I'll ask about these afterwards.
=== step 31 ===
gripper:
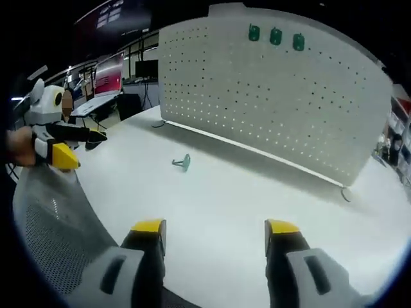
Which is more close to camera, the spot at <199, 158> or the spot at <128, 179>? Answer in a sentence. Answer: Measured from the camera, the closer of the spot at <199, 158> and the spot at <128, 179> is the spot at <128, 179>.
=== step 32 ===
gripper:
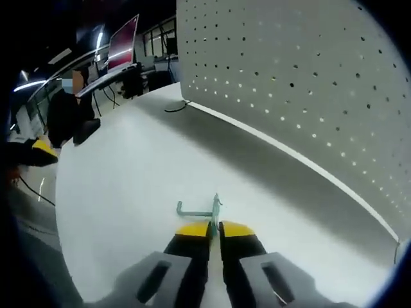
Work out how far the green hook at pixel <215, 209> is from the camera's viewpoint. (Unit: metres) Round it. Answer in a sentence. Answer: Judging by eye, the green hook at pixel <215, 209> is 0.13 m from the camera.
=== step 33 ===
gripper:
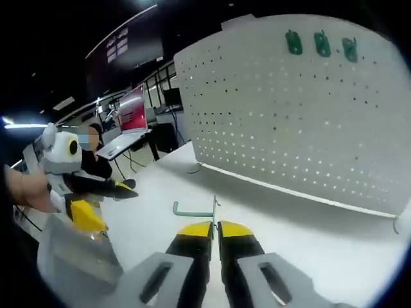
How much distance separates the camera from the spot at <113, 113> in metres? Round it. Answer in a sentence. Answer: In camera coordinates, the spot at <113, 113> has a depth of 3.48 m.
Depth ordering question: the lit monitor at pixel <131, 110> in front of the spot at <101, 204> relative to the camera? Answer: no
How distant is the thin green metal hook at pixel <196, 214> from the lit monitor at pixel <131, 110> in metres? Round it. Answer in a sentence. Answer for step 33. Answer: The Euclidean distance from the lit monitor at pixel <131, 110> to the thin green metal hook at pixel <196, 214> measures 0.67 m.
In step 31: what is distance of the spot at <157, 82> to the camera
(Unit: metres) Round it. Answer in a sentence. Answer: The range from the camera to the spot at <157, 82> is 1.86 m.
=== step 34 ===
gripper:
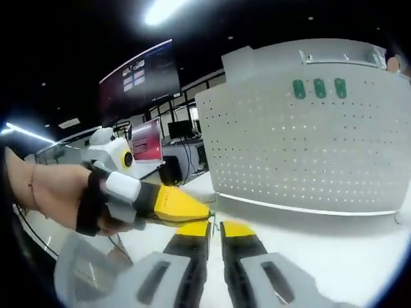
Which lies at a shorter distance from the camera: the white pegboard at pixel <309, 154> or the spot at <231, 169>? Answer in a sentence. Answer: Comparing the white pegboard at pixel <309, 154> and the spot at <231, 169>, the smaller distance from the camera belongs to the white pegboard at pixel <309, 154>.
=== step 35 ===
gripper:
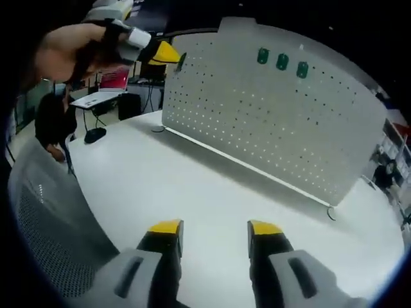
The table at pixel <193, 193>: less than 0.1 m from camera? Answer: no
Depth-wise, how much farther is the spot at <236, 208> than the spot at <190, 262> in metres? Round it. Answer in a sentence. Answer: Along the optical axis, the spot at <236, 208> is offset behind the spot at <190, 262> by 0.11 m.
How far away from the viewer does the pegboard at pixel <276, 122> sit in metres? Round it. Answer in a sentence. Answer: The photo places the pegboard at pixel <276, 122> at a depth of 0.31 m.
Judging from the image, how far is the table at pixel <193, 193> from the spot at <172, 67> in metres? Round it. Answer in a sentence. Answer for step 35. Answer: The distance from the table at pixel <193, 193> to the spot at <172, 67> is 0.41 m.
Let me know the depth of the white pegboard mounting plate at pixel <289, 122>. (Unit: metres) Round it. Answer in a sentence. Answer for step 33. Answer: Judging by eye, the white pegboard mounting plate at pixel <289, 122> is 0.22 m from the camera.
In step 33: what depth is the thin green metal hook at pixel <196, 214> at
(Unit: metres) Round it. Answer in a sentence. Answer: The distance from the camera to the thin green metal hook at pixel <196, 214> comes out to 0.29 m.
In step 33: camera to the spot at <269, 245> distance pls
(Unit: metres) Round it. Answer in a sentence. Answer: The depth of the spot at <269, 245> is 0.19 m.
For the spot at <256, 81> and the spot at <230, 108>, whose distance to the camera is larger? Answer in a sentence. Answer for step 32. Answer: Of the pair the spot at <256, 81> and the spot at <230, 108>, the one farther out is the spot at <230, 108>.
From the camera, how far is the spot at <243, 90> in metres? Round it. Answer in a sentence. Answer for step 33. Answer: The spot at <243, 90> is at a depth of 0.24 m.
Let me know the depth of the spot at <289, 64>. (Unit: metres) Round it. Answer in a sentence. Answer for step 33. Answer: From the lens, the spot at <289, 64> is about 0.16 m away.
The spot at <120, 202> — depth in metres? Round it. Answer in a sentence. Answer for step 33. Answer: Along the camera's viewing axis, the spot at <120, 202> is 0.35 m out.
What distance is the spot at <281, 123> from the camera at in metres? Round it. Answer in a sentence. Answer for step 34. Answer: The spot at <281, 123> has a depth from the camera of 0.28 m.
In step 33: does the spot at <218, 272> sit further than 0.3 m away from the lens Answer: no
